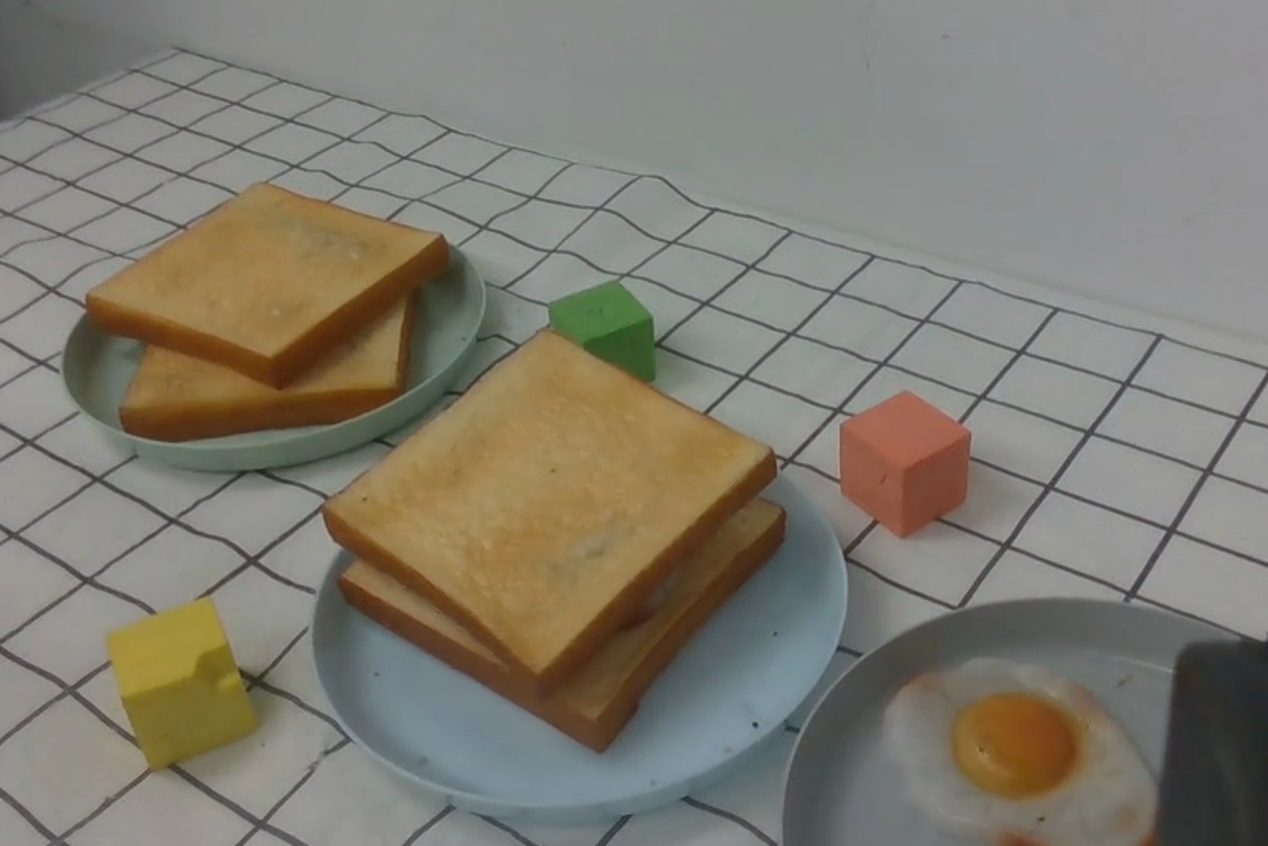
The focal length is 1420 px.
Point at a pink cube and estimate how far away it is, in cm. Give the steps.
Position in the image: (903, 443)
Opposite edges: (846, 493), (968, 430)
Apparent span = √((968 − 846)² + (493 − 430)²) = 137 px
True span ≈ 5.4 cm
Distance from the camera = focal length × true span / apparent span = 1420 × 5.4 / 137 = 56.0 cm
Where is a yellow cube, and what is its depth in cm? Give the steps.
Position in the image: (185, 697)
Opposite edges: (155, 616), (204, 751)
Apparent span = √((204 − 155)² + (751 − 616)²) = 144 px
True span ≈ 4.8 cm
Distance from the camera = focal length × true span / apparent span = 1420 × 4.8 / 144 = 47.3 cm
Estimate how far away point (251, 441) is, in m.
0.577
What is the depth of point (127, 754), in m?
0.476
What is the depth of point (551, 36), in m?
0.778
